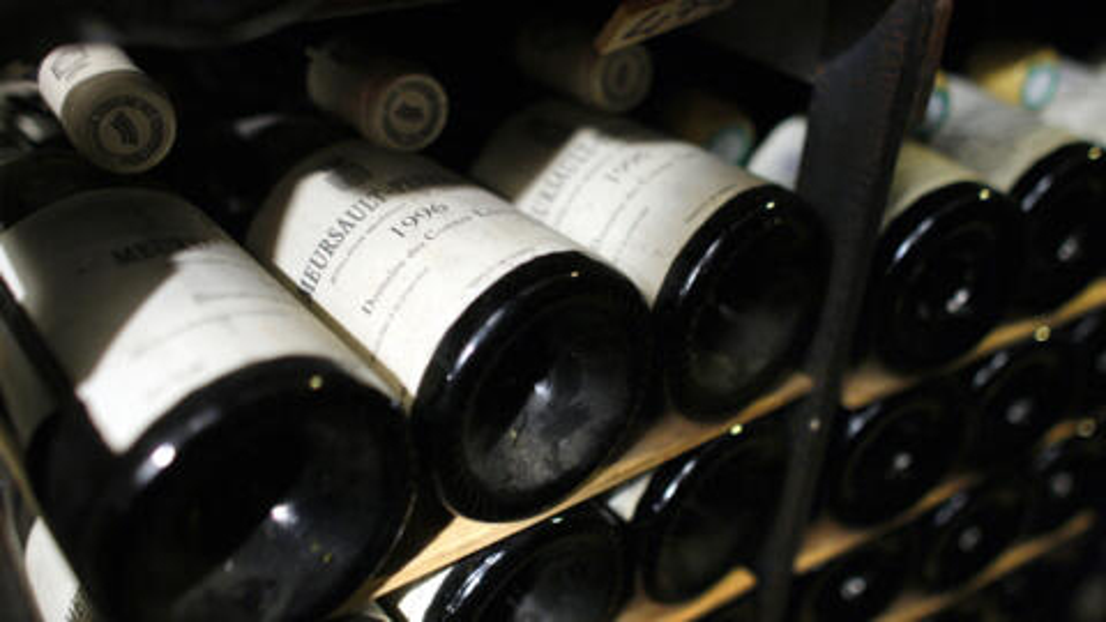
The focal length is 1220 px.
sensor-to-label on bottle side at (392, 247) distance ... 43.0 cm.
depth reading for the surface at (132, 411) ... 35.0 cm.
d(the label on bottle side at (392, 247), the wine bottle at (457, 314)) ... 4.0 cm.
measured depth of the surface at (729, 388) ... 51.9 cm.
